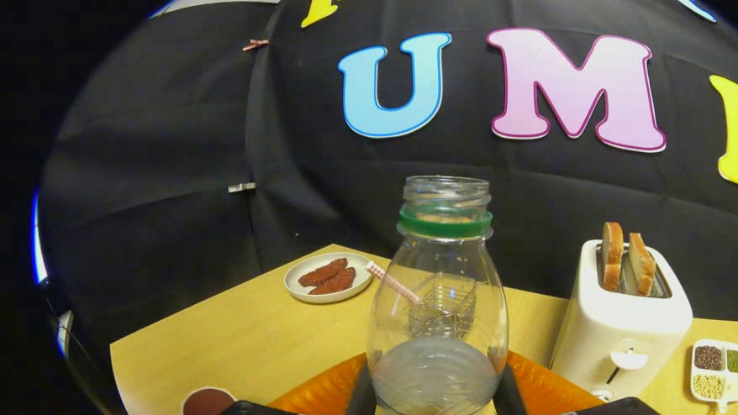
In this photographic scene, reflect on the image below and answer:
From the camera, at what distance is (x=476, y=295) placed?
3.37 inches

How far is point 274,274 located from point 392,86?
616 millimetres

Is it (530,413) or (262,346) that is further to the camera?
(262,346)

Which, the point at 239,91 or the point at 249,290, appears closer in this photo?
the point at 249,290

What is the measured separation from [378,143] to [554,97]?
16.76 inches

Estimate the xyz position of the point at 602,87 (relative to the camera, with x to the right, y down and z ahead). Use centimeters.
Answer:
(39.1, -28.1, 32.1)

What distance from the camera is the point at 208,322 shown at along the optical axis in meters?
0.468

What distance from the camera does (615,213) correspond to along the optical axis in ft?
1.155

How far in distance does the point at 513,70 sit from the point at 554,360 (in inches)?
22.27

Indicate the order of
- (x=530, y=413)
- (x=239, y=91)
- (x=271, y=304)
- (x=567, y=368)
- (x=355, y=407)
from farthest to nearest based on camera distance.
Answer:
(x=239, y=91) > (x=271, y=304) > (x=567, y=368) > (x=355, y=407) > (x=530, y=413)

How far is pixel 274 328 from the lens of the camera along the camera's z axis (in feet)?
1.409

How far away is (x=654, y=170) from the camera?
28.5 centimetres

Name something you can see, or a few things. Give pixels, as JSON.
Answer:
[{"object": "clear uncapped plastic bottle", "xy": [437, 326]}]

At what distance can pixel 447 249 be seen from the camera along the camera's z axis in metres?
0.089

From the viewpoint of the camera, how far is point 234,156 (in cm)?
102.4

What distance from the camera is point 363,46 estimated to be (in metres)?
0.659

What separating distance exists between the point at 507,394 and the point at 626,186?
0.493 metres

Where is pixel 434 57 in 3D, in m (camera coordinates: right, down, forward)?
(0.121, -0.402, 0.534)
